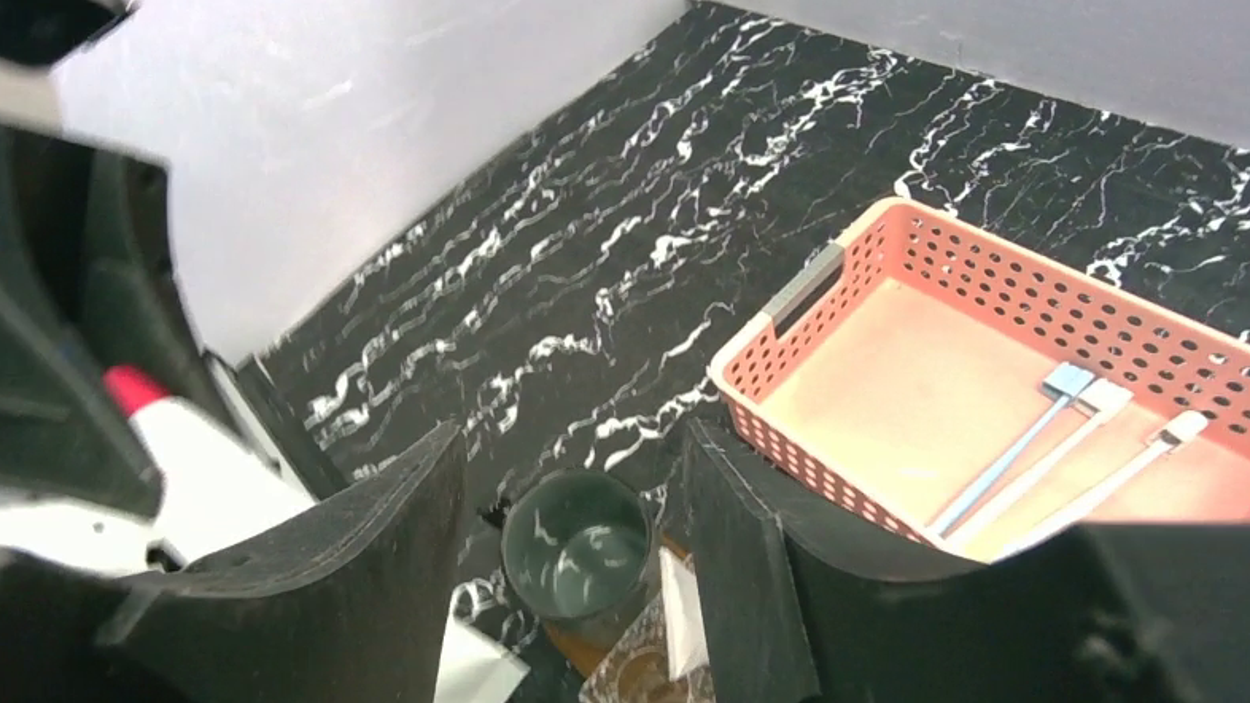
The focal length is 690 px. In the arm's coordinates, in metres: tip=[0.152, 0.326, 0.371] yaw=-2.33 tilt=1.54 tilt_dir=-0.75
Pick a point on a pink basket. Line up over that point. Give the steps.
Pink basket: at (877, 376)
Going straight down, the gripper lands at: (673, 635)
Offset right in the image ~ 0.146 m
Offset up in the image ~ 0.224 m
Image right, in the arm's axes = (cos(yaw), sin(yaw)) = (cos(-2.33), sin(-2.33)) = (-0.688, -0.725)
Image up, in the arm's axes = (-sin(yaw), cos(yaw)) = (0.725, -0.688)
Move = offset right * image right + offset up * image up = 0.146 * (-0.688, -0.725) + 0.224 * (0.725, -0.688) = (0.062, -0.260) m
Target = tip + move = (0.152, 0.326) + (0.062, -0.260) = (0.214, 0.066) m
Distance to move = sqrt(0.062**2 + (-0.260)**2) = 0.267 m
Lined up to begin with (within 0.02 m)? 0.267 >= 0.02, so no
